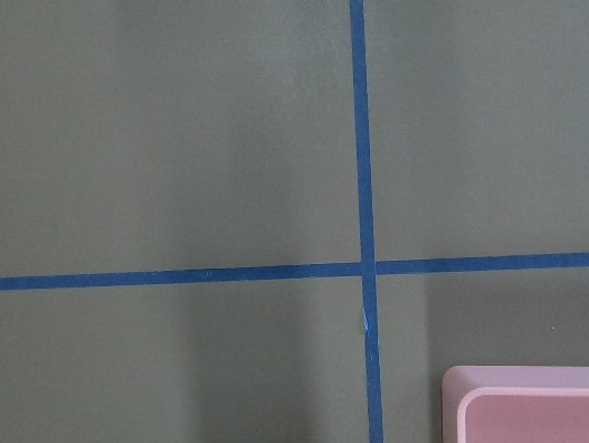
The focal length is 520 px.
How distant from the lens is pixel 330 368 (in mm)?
375

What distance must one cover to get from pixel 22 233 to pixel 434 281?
1.040 feet

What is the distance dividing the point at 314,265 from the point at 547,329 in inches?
6.72

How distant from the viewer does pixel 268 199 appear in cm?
38.7

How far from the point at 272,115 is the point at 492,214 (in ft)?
0.58

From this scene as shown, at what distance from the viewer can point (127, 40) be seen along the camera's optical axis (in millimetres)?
404

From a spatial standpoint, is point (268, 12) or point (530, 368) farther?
point (268, 12)

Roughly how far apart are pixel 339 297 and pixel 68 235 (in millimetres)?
214

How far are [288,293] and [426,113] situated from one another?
0.546ft

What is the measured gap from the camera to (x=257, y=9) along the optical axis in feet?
1.29

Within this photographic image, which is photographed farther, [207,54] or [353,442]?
[207,54]

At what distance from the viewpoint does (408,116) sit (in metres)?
0.38

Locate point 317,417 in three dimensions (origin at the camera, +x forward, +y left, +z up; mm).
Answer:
(375, -17, -144)

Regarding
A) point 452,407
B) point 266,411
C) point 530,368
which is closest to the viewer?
point 452,407

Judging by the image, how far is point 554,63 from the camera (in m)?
0.37

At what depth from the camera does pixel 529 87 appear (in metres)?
0.37

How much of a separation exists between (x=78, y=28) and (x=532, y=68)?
0.34 m

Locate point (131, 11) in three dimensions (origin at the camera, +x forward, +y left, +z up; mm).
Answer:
(405, 127, 163)

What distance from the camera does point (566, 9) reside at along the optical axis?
1.217ft

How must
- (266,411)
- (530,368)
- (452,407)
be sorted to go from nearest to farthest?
1. (452,407)
2. (530,368)
3. (266,411)

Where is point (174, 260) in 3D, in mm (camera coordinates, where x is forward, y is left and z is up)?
(392, 91, -29)

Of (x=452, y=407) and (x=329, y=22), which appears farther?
(x=329, y=22)

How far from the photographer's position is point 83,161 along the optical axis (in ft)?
1.32
